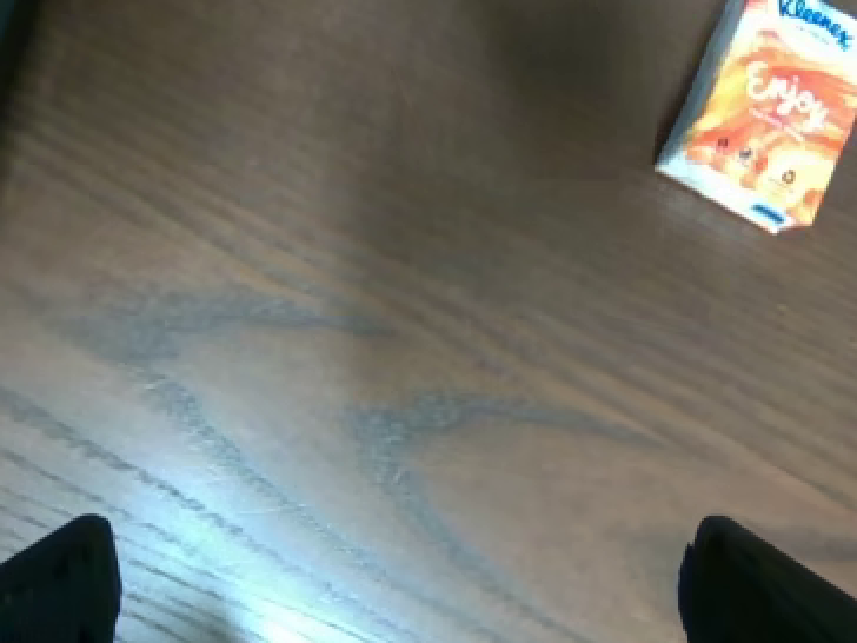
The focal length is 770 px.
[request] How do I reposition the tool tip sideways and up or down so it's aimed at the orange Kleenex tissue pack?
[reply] Correction is 11.9 cm right and 0.8 cm up.
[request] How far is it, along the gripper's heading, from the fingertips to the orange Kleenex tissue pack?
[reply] Around 17.6 cm forward.
